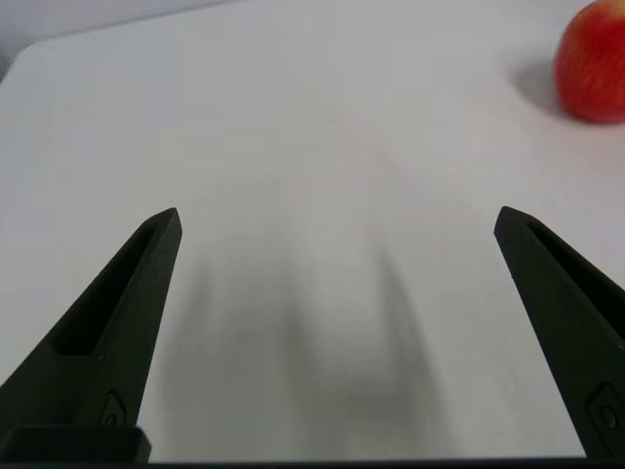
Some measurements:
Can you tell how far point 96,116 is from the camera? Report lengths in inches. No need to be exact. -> About 16 inches
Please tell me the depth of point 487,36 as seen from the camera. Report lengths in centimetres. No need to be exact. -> About 40 centimetres
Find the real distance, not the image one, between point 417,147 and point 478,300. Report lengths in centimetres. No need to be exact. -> About 13 centimetres
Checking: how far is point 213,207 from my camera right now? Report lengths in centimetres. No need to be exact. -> About 30 centimetres
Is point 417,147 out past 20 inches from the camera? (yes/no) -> No
